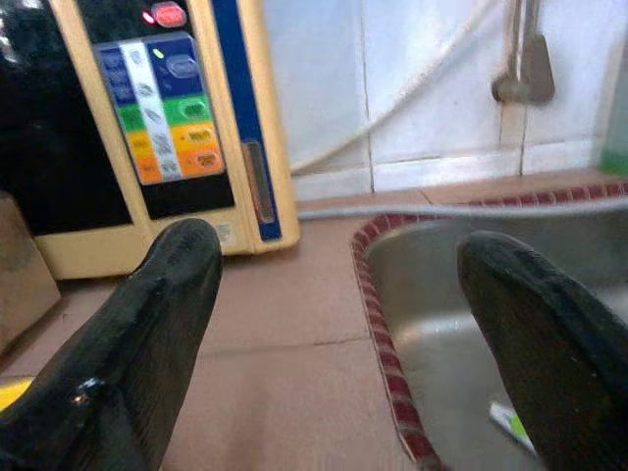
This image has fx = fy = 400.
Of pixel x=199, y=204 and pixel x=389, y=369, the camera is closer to pixel x=389, y=369.
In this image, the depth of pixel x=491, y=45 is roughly 440 mm.
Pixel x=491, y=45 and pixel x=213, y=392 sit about 449 mm from each other.
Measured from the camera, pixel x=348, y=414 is 213 mm away.
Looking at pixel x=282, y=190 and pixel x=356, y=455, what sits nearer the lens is pixel x=356, y=455.
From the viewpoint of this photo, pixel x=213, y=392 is 237 mm away.
